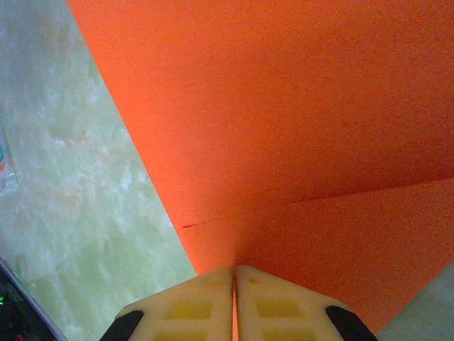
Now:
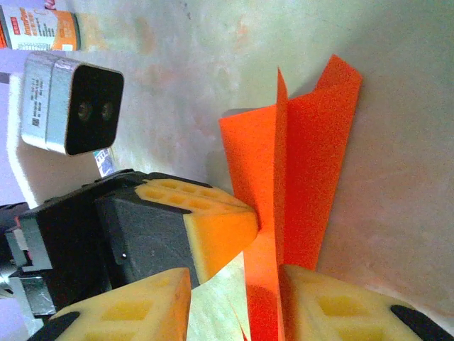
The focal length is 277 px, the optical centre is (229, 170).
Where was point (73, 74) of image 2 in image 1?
out of view
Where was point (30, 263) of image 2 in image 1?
out of view
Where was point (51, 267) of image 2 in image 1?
out of view
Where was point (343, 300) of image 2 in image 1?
on the gripper
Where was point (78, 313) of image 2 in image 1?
on the gripper
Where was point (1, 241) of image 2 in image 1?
out of view
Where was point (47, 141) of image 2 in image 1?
out of view
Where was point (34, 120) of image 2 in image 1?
out of view
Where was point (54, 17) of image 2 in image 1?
out of view
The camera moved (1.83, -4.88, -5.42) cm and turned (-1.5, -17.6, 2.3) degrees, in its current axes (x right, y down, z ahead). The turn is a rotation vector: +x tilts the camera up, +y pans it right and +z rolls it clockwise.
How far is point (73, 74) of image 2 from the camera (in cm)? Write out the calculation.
Same point in image 1: out of view, so can't triangulate
Estimated depth ≈ 11.8 cm
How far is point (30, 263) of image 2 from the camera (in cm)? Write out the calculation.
Same point in image 1: out of view, so can't triangulate
Estimated depth ≈ 11.5 cm
